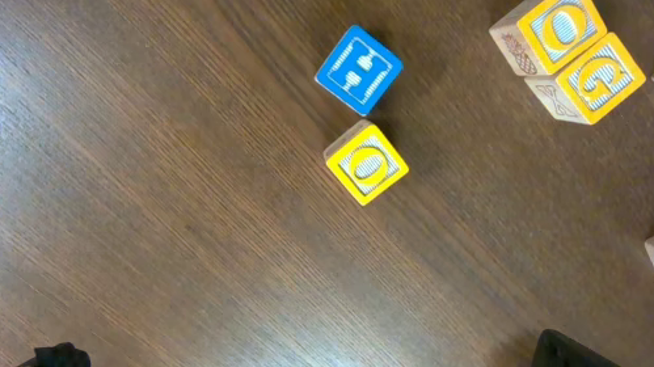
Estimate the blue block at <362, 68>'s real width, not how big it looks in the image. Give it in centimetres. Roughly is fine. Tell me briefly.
To grasp the blue block at <362, 68>, the gripper must open about 3 centimetres.
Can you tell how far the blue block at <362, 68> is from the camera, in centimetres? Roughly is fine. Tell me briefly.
Seen from the camera, the blue block at <362, 68> lies at a depth of 20 centimetres.
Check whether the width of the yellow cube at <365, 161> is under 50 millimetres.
Yes.
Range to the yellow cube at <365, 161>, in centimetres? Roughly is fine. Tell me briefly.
The camera sees the yellow cube at <365, 161> at a depth of 21 centimetres.
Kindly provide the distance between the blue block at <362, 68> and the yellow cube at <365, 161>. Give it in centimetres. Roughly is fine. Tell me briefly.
distance from the blue block at <362, 68> to the yellow cube at <365, 161> is roughly 4 centimetres
